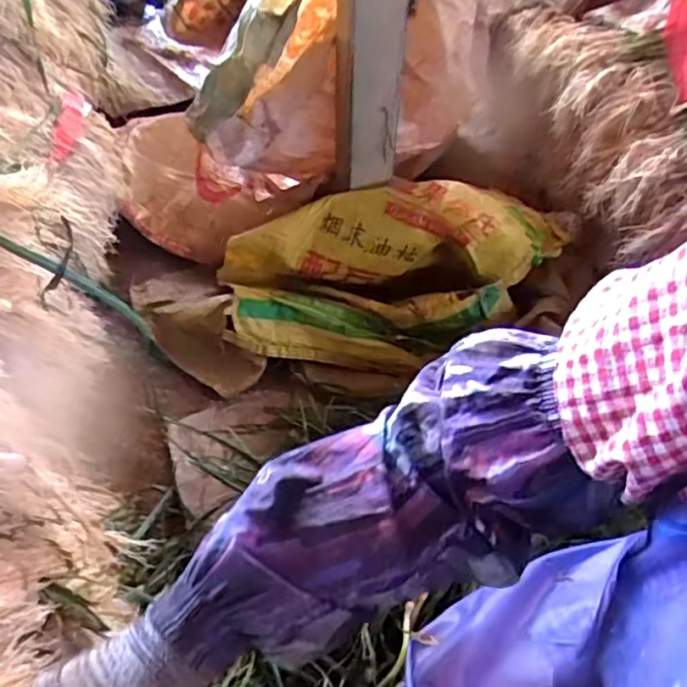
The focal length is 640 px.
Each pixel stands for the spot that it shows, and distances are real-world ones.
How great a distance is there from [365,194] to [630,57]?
26.77 inches

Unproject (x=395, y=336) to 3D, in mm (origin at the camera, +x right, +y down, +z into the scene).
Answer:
(91, -12, 1109)

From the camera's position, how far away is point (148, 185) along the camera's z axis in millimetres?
1355

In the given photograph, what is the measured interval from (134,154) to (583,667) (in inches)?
49.10

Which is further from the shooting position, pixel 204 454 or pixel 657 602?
pixel 204 454

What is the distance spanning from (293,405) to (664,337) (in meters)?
0.808

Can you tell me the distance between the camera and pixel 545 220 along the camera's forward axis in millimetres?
1218

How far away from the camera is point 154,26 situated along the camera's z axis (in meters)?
1.842

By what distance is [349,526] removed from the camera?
1.161 feet

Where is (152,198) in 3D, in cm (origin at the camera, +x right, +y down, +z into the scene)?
(-40.9, -31.1, 136.9)

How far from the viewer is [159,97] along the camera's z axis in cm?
162.0

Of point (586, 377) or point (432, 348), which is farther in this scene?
point (432, 348)

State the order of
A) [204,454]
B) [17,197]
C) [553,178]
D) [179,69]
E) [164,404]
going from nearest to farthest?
[17,197]
[204,454]
[164,404]
[553,178]
[179,69]

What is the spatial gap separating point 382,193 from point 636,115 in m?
0.536

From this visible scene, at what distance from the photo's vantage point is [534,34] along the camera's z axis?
4.941ft

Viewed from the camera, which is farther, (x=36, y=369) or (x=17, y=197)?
(x=36, y=369)

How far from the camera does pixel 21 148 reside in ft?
2.203

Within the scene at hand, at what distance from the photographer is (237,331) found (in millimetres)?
1046

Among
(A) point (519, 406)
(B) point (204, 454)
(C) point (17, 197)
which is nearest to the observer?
(A) point (519, 406)

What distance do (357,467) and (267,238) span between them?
0.773 m

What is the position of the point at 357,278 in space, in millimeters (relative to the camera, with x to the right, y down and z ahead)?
(25, -115, 1133)

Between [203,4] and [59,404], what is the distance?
4.808 ft

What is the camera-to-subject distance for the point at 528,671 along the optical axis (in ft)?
1.401
